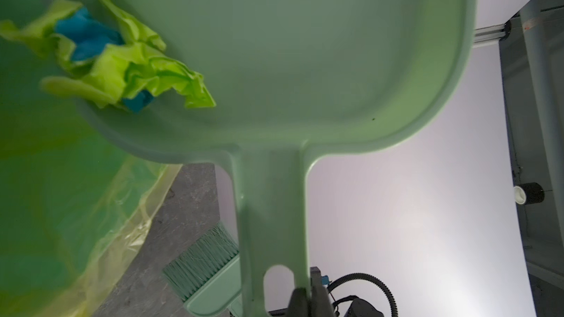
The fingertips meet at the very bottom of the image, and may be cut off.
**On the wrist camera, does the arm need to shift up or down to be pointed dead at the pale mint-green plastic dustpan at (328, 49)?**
up

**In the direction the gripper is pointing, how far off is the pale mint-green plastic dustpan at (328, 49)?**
about 5.2 centimeters

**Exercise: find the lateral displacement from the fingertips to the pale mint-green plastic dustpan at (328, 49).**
right by 1.2 centimeters

